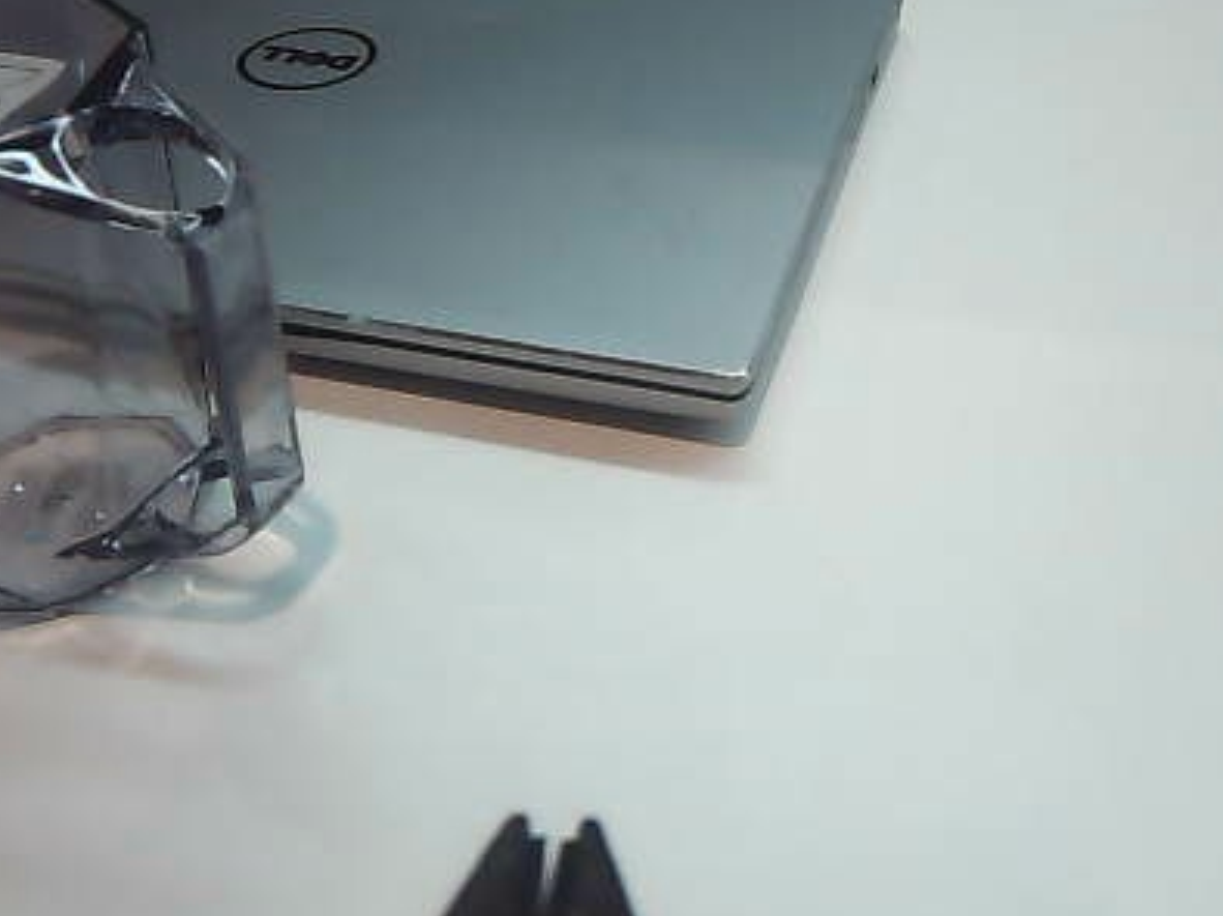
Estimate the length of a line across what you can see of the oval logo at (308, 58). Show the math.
True span ≈ 4.0 cm
Edges: (237, 70), (375, 47)
Span in the image = √((375 - 237)² + (70 - 47)²) = 140 px
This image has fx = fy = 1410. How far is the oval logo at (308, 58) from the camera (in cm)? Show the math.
Distance = focal length · true span / span in the image = 1410 · 4.0 / 140 = 40.3 cm
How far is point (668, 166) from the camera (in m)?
0.365
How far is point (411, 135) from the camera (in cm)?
37.9
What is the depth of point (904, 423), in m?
0.314
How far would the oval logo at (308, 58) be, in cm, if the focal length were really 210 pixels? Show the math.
Distance = focal length · true span / span in the image = 210 · 4.0 / 140 = 6.0 cm
